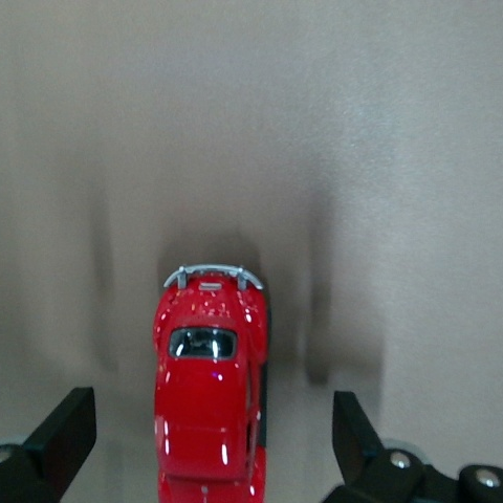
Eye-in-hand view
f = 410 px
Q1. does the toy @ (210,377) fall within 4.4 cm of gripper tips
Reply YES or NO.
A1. YES

